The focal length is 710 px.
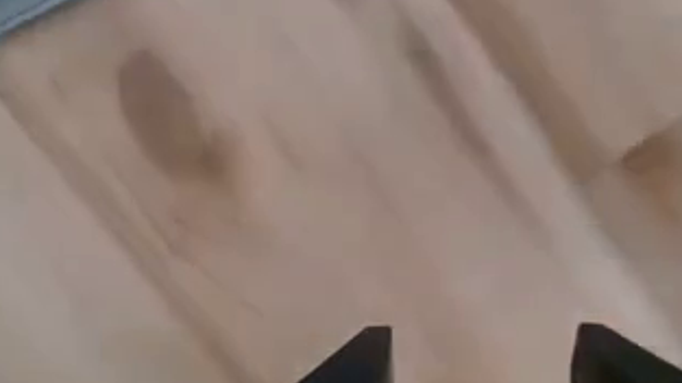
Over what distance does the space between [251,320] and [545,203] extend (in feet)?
0.241

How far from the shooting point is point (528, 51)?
0.438ft

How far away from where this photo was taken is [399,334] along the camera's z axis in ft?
0.517

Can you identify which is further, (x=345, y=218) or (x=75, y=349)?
(x=75, y=349)

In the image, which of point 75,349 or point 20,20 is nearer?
point 20,20

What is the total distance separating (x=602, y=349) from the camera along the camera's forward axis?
0.092 meters

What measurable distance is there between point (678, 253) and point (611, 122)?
3.0cm

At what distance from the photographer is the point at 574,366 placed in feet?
0.333

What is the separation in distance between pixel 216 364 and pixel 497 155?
3.37 inches

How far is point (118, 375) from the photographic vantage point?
0.184m

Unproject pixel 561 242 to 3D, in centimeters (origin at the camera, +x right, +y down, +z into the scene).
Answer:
(4.5, 1.1, 14.1)

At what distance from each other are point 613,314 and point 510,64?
0.056 meters

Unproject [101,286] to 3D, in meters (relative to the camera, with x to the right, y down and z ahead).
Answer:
(-0.057, 0.023, 0.178)

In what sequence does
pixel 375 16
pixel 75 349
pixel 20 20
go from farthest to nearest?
pixel 75 349, pixel 20 20, pixel 375 16

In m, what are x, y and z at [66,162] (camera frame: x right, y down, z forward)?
(-0.062, -0.006, 0.171)

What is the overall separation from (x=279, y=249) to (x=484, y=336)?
0.162 feet

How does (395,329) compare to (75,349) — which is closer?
(395,329)

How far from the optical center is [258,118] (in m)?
0.154

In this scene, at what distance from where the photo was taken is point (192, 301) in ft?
0.563

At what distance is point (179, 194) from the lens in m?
0.164

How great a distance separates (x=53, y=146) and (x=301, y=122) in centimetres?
6.0

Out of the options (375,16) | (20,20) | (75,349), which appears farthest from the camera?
(75,349)

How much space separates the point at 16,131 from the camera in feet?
0.566
